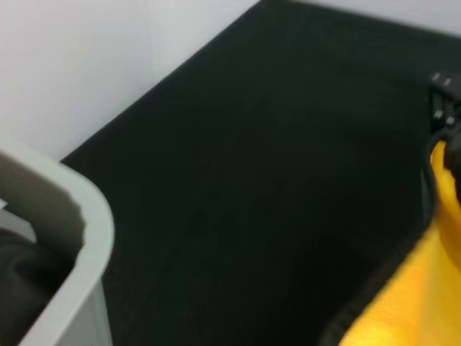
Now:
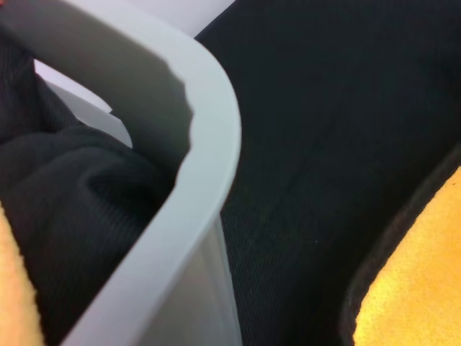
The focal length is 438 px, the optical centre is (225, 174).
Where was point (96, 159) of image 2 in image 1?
[17, 253]
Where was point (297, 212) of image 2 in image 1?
[171, 289]
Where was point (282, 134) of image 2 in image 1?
[158, 224]
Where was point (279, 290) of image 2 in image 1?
out of view
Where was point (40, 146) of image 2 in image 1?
out of view
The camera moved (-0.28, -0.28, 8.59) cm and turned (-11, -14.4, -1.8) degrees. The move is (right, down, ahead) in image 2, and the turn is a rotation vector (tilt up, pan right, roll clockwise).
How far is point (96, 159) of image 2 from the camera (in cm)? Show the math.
Same point in image 1: (17, 253)
Lens distortion: small
Without the rotation = (17, 253) rotated by (11, 14.4, 1.8) degrees = (141, 161)
Parallax in x = 141 - 96 = 45 px
Pixels from centre = 141 - 225 = -84 px
Depth = (focal length · move right - pixels from centre · move ahead) / parallax = (438 · (-0.28) - (-84) · 8.59) / 45 = (-122.64 - (-721.56)) / 45 = 598.92 / 45 = 13.3 cm
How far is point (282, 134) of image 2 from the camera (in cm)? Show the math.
Same point in image 1: (158, 224)
Lens distortion: small
Without the rotation = (158, 224) rotated by (11, 14.4, 1.8) degrees = (269, 139)
Parallax in x = 269 - 282 = -13 px
Pixels from centre = 269 - 225 = 44 px
Depth = (focal length · move right - pixels from centre · move ahead) / parallax = (438 · (-0.28) - 44 · 8.59) / (-13) = (-122.64 - 377.96) / (-13) = -500.6 / (-13) = 38.5 cm
